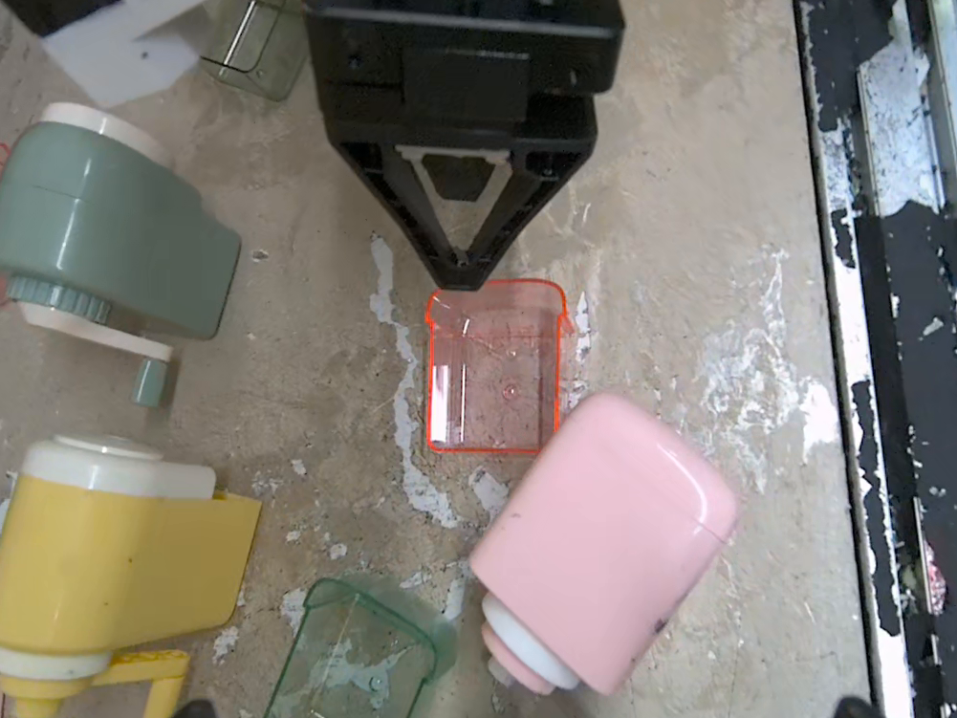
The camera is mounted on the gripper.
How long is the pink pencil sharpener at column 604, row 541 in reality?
0.080 m
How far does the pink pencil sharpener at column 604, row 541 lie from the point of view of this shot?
0.172 m
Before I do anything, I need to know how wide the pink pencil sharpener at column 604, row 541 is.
0.051 m
